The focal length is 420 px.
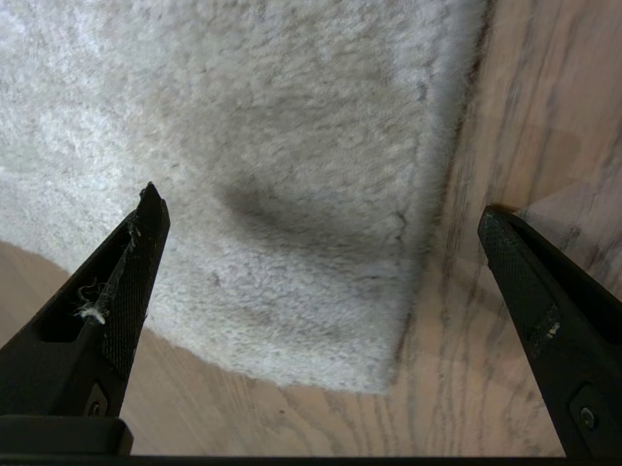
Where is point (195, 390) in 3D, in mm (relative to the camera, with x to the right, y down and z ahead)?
(-115, 157, 408)

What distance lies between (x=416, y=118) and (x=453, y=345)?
0.11 metres

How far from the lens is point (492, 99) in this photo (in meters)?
0.11

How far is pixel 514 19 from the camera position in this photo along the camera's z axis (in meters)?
0.10

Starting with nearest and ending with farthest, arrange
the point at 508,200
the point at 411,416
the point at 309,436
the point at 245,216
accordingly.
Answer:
the point at 508,200 → the point at 245,216 → the point at 411,416 → the point at 309,436

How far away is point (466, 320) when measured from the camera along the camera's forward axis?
0.17 m

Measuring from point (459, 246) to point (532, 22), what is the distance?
0.07 metres

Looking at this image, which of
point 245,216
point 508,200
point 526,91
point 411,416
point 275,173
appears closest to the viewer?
point 526,91

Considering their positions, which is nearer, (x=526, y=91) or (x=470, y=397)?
(x=526, y=91)

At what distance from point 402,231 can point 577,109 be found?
66 mm

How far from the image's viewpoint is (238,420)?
0.41m

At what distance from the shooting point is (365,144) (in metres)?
0.14

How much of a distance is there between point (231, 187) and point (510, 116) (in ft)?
0.34

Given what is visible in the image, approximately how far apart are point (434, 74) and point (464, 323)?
0.10 meters

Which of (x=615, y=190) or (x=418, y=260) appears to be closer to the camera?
(x=615, y=190)

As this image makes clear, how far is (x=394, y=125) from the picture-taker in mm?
129

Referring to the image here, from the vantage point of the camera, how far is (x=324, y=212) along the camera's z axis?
15.9cm

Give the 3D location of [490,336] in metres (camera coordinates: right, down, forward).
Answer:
(0.073, 0.043, 0.174)

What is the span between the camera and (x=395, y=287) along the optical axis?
176mm

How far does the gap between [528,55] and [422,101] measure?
1.10 inches

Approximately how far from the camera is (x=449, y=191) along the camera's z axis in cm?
13.5

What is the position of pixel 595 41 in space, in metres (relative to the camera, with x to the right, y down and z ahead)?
(0.061, -0.042, 0.093)

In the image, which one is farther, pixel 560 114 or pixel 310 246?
pixel 310 246
